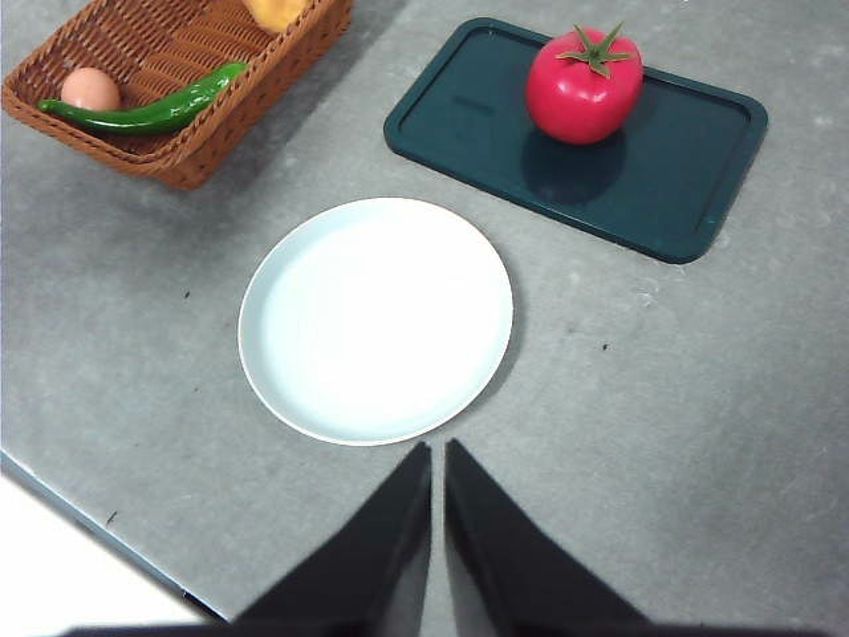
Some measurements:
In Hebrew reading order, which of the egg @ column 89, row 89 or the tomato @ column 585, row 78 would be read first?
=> The tomato.
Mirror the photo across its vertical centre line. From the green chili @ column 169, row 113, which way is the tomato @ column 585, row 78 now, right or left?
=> Left.
